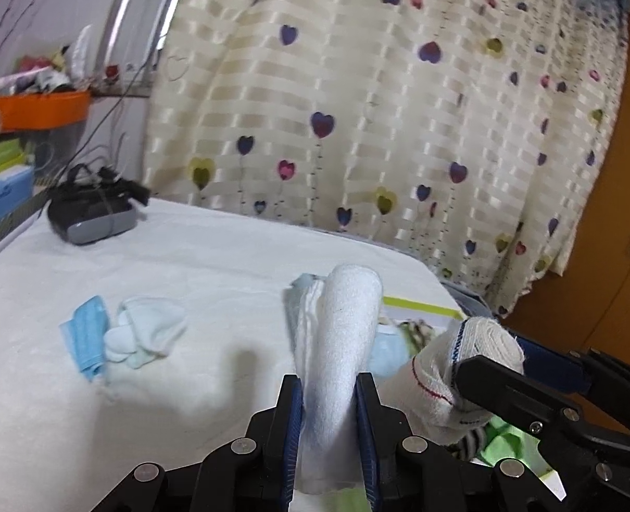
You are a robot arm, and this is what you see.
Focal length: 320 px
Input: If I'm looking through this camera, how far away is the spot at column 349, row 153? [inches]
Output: 28.3 inches, roughly.
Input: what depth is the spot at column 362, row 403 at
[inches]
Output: Approximately 3.7 inches.
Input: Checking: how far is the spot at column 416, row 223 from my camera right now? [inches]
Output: The depth is 33.9 inches.
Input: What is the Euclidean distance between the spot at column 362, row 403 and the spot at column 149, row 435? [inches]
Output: Roughly 7.5 inches.
